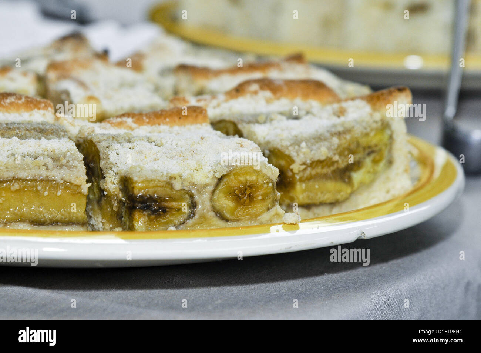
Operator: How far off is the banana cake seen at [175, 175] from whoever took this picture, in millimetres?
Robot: 318
